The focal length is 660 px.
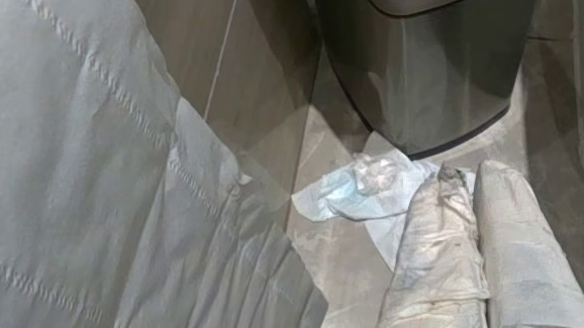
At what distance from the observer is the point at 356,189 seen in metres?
0.739

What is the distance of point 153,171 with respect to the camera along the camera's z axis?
206mm

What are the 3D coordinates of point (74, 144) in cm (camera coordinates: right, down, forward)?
(-5.0, -0.4, 16.8)

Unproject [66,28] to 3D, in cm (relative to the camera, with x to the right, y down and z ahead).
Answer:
(-4.8, -2.9, 15.8)

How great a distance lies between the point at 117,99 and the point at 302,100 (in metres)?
0.606

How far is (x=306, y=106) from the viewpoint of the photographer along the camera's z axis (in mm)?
802

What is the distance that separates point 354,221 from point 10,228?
1.943ft

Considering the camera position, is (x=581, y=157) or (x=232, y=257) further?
(x=581, y=157)

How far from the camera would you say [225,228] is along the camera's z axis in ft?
0.864

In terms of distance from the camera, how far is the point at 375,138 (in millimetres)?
744

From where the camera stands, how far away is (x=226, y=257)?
0.886 ft

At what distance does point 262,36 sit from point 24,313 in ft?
1.608

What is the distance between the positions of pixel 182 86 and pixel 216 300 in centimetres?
21.6

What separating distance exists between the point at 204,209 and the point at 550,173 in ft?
1.882

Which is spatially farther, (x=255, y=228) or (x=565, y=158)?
(x=565, y=158)

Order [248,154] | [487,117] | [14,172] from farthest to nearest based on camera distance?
1. [487,117]
2. [248,154]
3. [14,172]

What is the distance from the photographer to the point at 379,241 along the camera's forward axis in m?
0.711

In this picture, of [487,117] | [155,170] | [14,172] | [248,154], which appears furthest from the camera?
[487,117]

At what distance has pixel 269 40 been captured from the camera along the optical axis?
25.61 inches

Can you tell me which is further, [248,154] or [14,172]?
[248,154]

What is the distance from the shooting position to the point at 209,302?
0.265 meters

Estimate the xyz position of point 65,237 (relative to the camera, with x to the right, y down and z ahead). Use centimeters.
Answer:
(-5.5, 1.9, 17.2)

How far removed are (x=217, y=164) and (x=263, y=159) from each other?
15.83 inches
